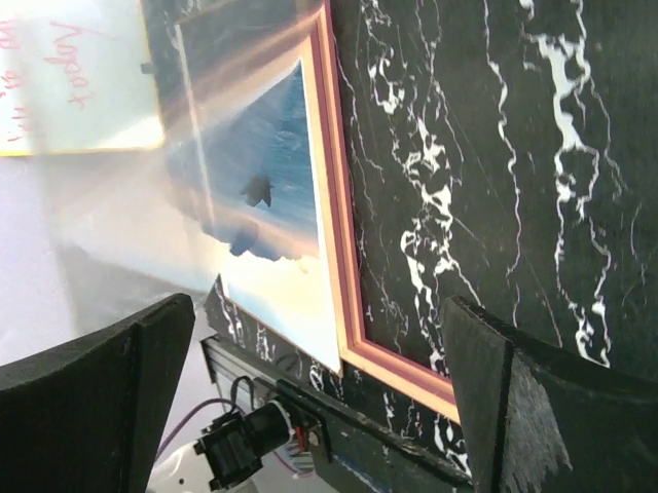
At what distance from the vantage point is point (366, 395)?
0.47 metres

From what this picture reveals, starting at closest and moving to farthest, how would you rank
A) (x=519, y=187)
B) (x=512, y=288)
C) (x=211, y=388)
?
(x=519, y=187) < (x=512, y=288) < (x=211, y=388)

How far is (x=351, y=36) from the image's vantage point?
0.35 meters

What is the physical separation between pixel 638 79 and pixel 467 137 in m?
0.10

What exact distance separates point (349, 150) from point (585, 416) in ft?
1.13

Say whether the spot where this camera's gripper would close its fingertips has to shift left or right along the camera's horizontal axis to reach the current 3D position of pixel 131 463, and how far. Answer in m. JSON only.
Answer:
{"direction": "left", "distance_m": 0.042}

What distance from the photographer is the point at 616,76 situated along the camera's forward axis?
0.21 metres

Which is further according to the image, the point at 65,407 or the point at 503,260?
the point at 503,260

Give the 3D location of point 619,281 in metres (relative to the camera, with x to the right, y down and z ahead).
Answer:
(0.158, 0.019, 0.237)

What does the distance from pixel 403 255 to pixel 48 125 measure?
610mm

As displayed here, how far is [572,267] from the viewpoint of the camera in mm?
257

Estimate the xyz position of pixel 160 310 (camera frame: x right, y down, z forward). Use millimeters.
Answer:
(-47, 18, 125)

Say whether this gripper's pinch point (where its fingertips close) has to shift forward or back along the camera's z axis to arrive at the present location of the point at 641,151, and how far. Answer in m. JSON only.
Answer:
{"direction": "forward", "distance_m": 0.064}

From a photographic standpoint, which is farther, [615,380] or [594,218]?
[594,218]

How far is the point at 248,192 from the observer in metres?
0.56

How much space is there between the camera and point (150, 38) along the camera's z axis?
2.101ft

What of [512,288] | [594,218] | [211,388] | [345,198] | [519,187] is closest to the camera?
[594,218]

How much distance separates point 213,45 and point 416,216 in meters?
0.35

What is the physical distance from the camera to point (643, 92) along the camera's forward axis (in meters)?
0.21

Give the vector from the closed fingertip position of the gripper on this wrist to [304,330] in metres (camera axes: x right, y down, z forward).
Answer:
(-0.024, 0.082, 0.391)

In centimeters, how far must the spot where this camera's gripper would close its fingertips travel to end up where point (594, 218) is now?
17.8

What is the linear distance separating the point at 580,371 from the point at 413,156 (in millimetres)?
267

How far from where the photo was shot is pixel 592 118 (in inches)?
8.94

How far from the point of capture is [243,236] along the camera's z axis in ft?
2.00

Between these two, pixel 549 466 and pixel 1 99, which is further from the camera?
pixel 1 99

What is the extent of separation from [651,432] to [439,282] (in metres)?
0.30

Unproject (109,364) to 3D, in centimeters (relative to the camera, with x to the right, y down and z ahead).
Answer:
(-4.6, 2.5, 9.4)
